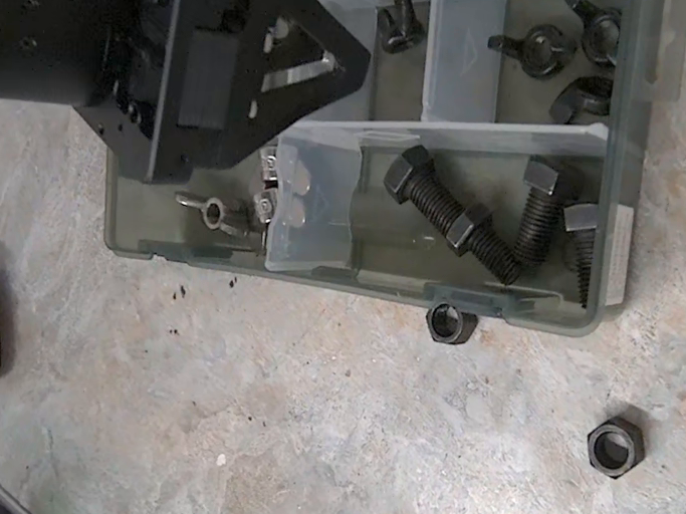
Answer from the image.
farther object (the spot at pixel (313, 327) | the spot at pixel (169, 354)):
The spot at pixel (169, 354).
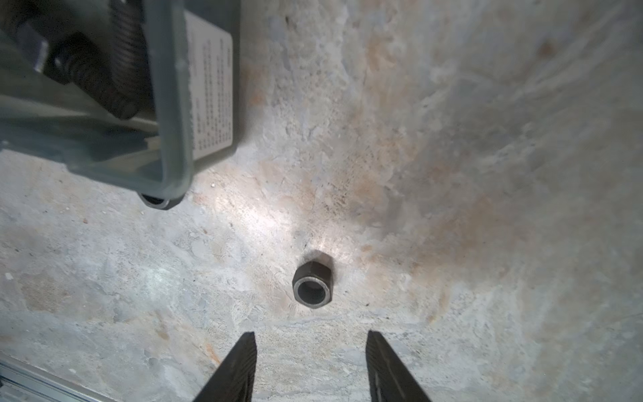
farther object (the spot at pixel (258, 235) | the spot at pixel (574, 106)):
The spot at pixel (258, 235).
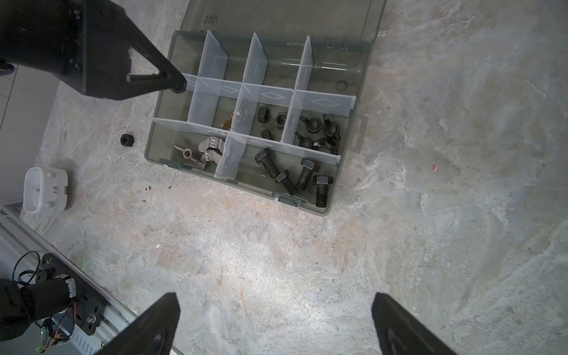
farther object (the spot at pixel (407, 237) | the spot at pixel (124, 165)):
The spot at pixel (124, 165).
